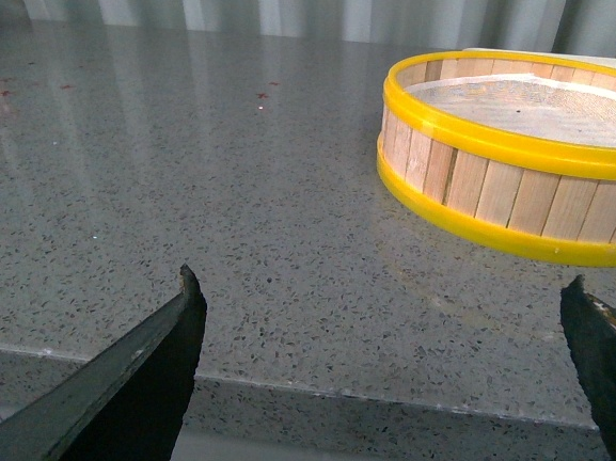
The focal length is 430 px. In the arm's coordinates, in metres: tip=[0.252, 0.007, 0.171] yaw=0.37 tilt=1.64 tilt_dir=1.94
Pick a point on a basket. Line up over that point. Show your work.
Basket: at (539, 157)
Spot straight below the gripper: below the image
Error right in the image ≈ 0.087 m
Error up in the image ≈ 0.111 m
Image right, in the arm's axes = (cos(yaw), sin(yaw)) = (cos(0.37), sin(0.37)) = (0.932, 0.362)
Image up, in the arm's axes = (-sin(yaw), cos(yaw)) = (-0.362, 0.932)
Move = error right × image right + error up × image up = 0.087 × (0.932, 0.362) + 0.111 × (-0.362, 0.932) = (0.041, 0.135) m
Goal = tip + move = (0.252, 0.007) + (0.041, 0.135) = (0.293, 0.142) m
Length of the move = √(0.041² + 0.135²) = 0.141 m
Lined up before moving (within 0.02 m)? 0.141 ≥ 0.02, so no
